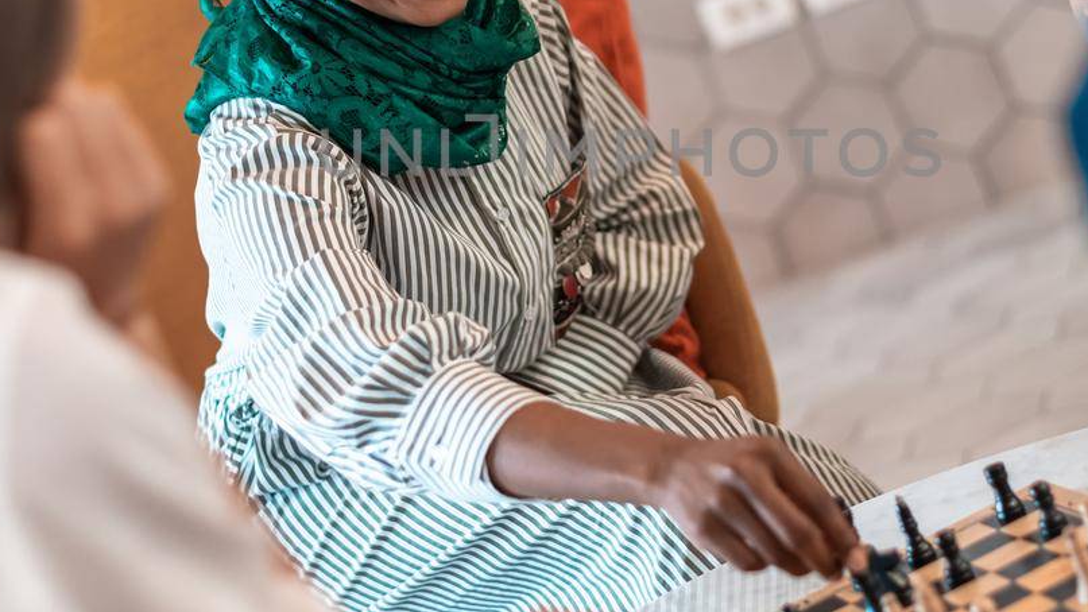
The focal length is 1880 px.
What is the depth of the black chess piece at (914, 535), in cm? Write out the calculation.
Endpoints: (899, 495), (917, 570)
Physical span ≈ 5.7 cm
Span in the image = √((917 - 899)² + (570 - 495)²) = 77 px
Distance = focal length × physical span / span in the image = 1880 × 5.7 / 77 = 139.2 cm
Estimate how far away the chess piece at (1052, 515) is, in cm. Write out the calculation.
Endpoints: (1041, 480), (1051, 540)
Physical span ≈ 4.5 cm
Span in the image = √((1051 - 1041)² + (540 - 480)²) = 61 px
Distance = focal length × physical span / span in the image = 1880 × 4.5 / 61 = 138.7 cm
